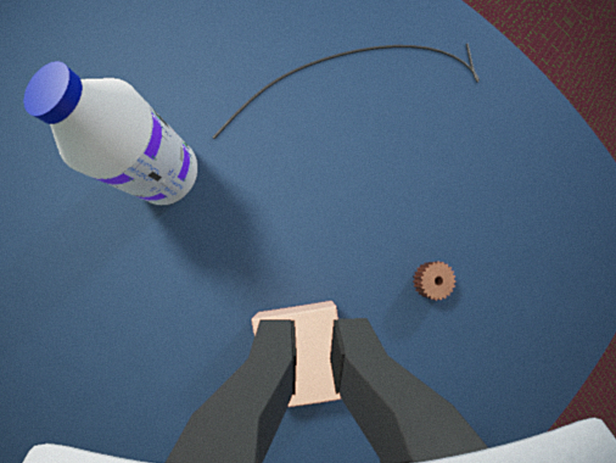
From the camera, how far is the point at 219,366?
28.4 cm

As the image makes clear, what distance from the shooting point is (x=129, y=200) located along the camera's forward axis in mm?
297

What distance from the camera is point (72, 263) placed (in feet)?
0.95

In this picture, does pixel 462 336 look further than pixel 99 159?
Yes

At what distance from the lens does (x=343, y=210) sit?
0.979 ft

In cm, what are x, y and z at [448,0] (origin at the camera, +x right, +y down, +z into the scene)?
(16.3, -25.9, 32.4)

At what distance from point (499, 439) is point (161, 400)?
33.1cm

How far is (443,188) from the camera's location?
302 millimetres

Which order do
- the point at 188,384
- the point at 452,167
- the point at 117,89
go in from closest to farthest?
the point at 117,89 → the point at 188,384 → the point at 452,167

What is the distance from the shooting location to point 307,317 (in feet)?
0.82

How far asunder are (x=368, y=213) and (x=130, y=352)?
0.807 feet

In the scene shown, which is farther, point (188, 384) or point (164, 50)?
point (164, 50)

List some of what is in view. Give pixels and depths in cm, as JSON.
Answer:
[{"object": "block", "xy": [309, 350], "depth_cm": 24.7}, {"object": "bottle", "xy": [112, 134], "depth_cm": 16.9}, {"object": "gear", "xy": [427, 280], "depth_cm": 27.1}]

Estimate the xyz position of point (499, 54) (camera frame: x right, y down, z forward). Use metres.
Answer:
(0.212, -0.192, 0.318)

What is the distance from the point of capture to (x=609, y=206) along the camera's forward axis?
30.4 centimetres

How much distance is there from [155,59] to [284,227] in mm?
220

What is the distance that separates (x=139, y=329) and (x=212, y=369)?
0.249 feet

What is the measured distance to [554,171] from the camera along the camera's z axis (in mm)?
306
